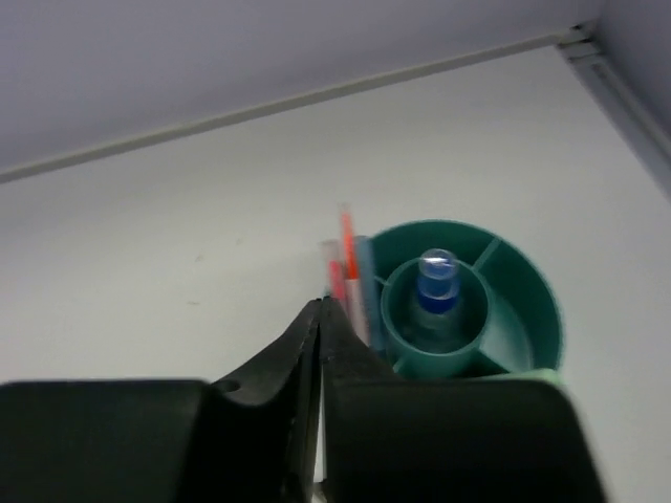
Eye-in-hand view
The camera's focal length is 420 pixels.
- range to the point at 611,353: 31.5 cm
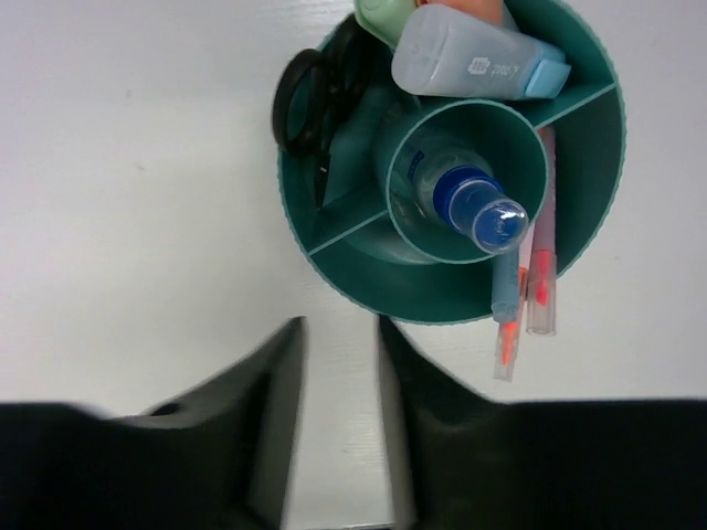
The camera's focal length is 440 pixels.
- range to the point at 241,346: 32.9 cm
